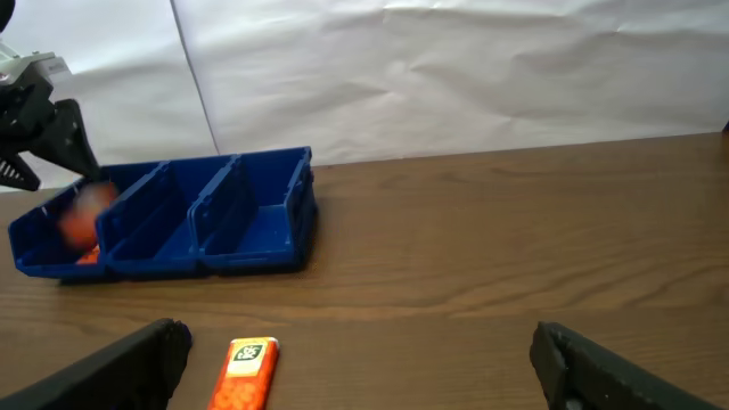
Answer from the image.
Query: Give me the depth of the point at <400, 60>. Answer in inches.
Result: 21.2 in
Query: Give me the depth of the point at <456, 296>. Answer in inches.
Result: 13.3 in
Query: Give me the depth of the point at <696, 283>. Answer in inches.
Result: 12.7 in
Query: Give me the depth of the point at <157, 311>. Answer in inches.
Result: 14.4 in
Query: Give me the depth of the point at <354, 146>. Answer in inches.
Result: 23.8 in
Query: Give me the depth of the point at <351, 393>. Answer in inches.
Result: 10.6 in
